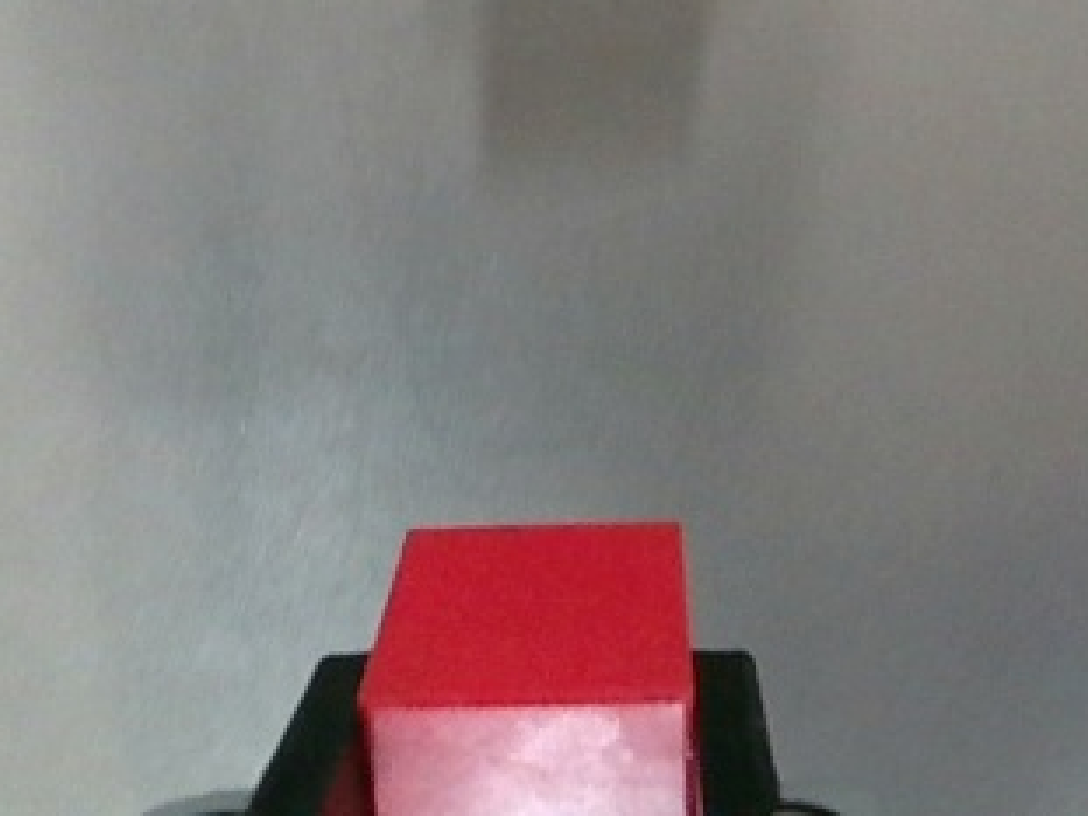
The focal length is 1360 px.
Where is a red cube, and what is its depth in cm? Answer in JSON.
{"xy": [526, 698], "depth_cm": 13.9}
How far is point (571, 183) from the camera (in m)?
0.238
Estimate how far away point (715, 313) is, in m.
0.252
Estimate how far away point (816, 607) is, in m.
0.284
